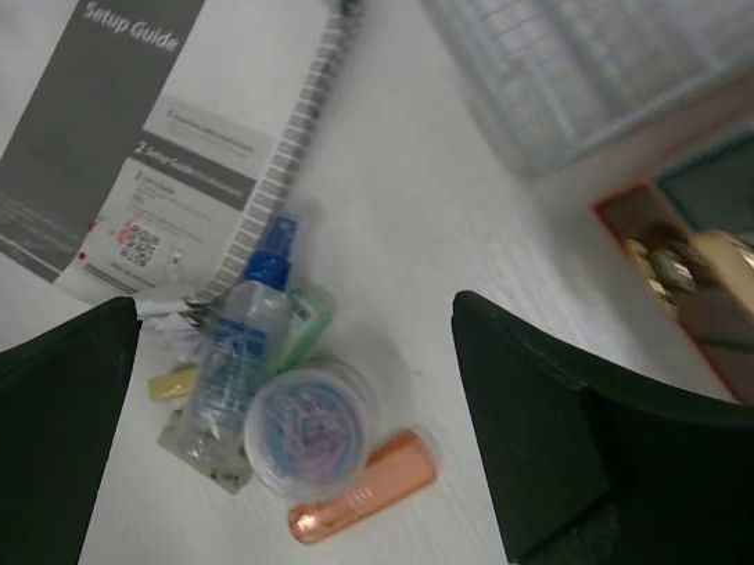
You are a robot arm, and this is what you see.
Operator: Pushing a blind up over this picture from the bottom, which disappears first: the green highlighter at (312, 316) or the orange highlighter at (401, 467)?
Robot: the orange highlighter
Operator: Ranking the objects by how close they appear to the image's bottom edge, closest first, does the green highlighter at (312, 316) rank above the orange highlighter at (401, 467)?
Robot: no
